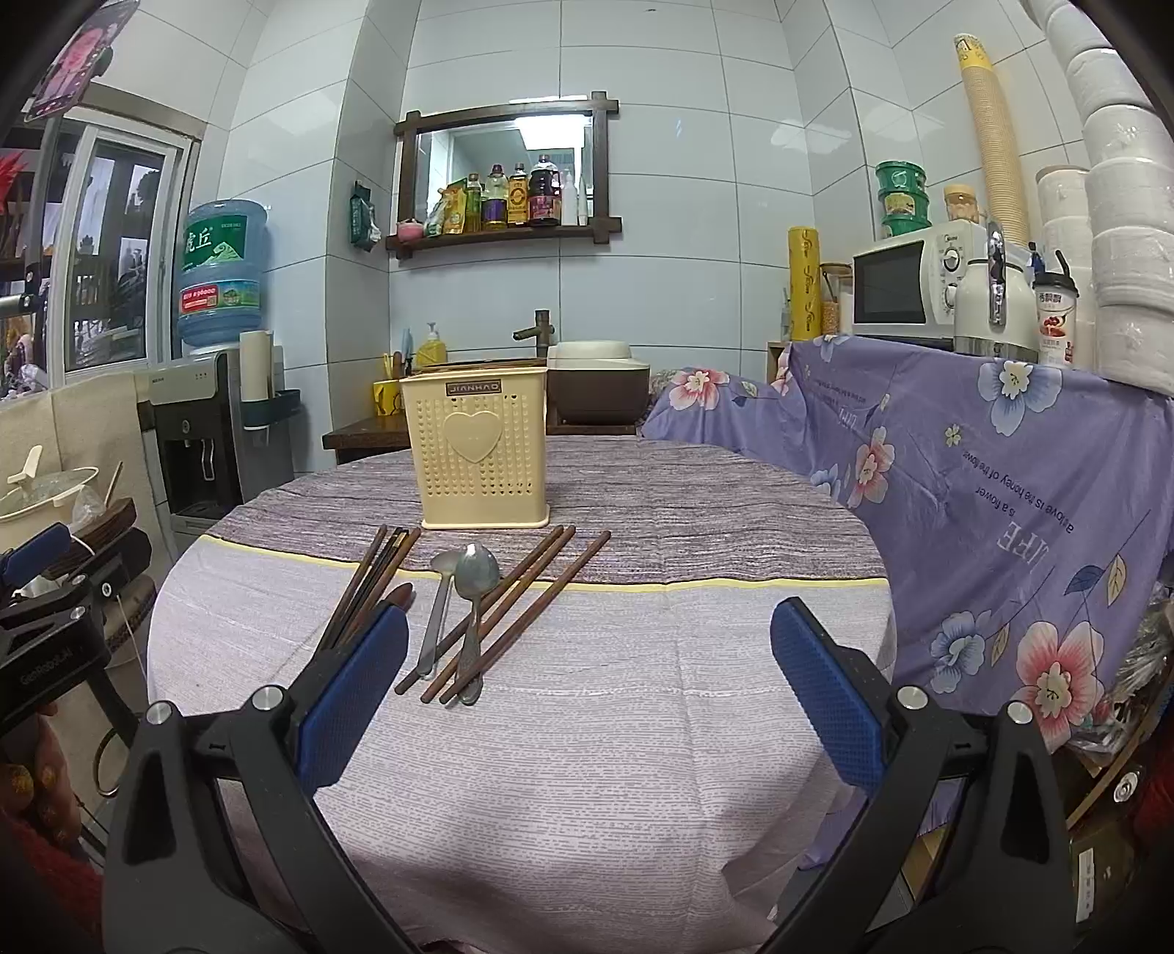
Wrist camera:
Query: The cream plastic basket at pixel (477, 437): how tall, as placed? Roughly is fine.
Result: I'd say 15 centimeters.
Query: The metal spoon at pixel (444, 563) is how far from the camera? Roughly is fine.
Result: Roughly 37 centimeters from the viewpoint.
